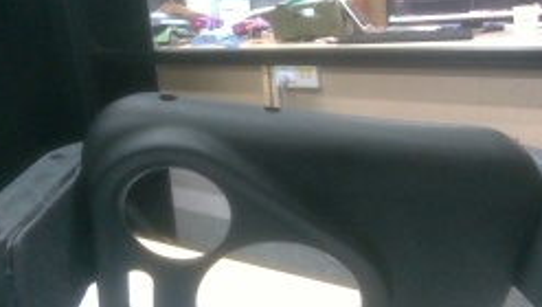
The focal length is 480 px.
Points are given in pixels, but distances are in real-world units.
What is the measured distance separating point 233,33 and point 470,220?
2.022 m

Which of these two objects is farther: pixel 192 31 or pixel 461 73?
pixel 192 31

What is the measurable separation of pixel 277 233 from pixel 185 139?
0.074 feet

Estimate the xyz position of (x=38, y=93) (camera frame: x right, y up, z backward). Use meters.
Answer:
(-0.732, 0.190, -1.465)

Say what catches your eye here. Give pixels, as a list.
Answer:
- black phone case (306, 253)

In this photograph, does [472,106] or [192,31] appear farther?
[192,31]

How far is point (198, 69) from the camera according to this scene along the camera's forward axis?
6.270ft

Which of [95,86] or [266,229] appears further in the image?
[95,86]

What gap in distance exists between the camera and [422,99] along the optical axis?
1.553 m

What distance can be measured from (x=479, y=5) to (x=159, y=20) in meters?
1.271

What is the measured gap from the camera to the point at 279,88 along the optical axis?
5.757 feet

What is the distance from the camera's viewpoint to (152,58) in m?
1.386

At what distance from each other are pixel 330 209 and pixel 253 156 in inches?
0.63

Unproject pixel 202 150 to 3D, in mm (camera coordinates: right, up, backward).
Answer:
(-11, 1, -79)

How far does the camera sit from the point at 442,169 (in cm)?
8.1

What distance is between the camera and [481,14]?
5.578 ft

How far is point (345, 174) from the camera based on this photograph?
8.1 centimetres

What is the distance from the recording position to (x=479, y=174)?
3.21 inches
